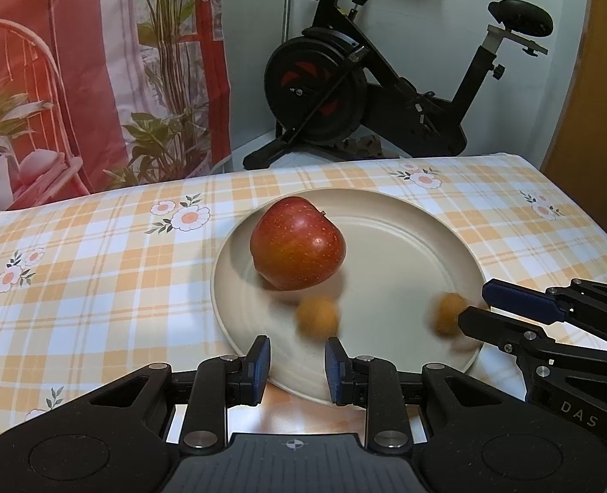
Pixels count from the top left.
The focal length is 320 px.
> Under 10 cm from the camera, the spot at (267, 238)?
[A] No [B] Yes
A
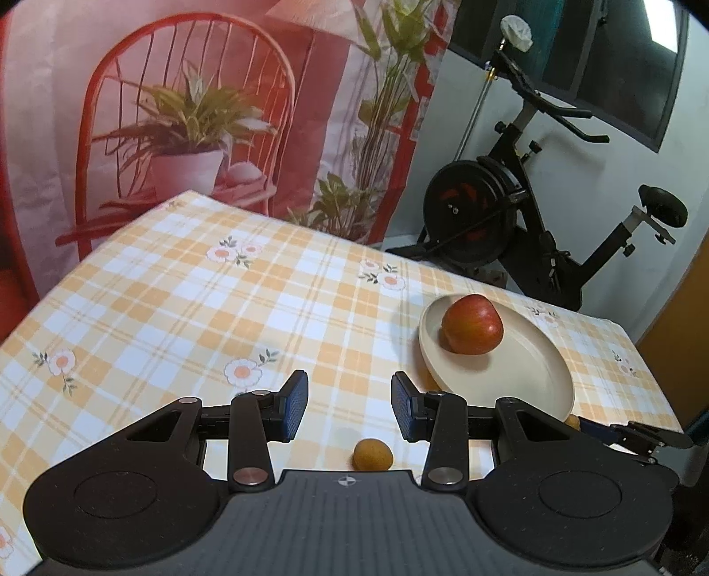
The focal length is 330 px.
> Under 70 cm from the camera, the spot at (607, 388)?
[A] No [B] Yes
B
